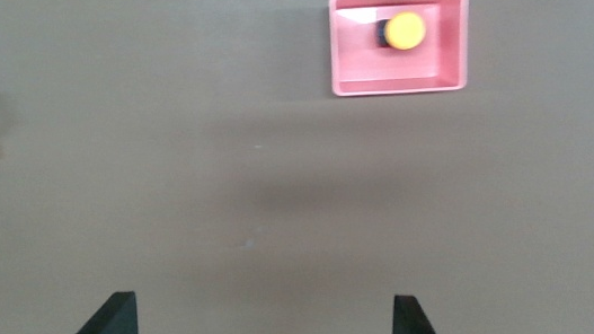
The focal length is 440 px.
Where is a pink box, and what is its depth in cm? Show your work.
Pixel: (366, 69)
Edges: (331, 45), (465, 38)
Span in the image = √((465 - 331)² + (45 - 38)²) = 134 px
Real span ≈ 15.5 cm
Depth = focal length × real span / span in the image = 440 × 15.5 / 134 = 50.9 cm
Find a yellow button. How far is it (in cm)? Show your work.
Pixel: (404, 33)
Edges: (384, 30), (425, 30)
Span in the image = 425 - 384 = 41 px
Real span ≈ 4.3 cm
Depth = focal length × real span / span in the image = 440 × 4.3 / 41 = 46.1 cm
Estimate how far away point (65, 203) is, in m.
0.583
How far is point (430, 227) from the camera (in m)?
0.587
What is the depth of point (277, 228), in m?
0.588
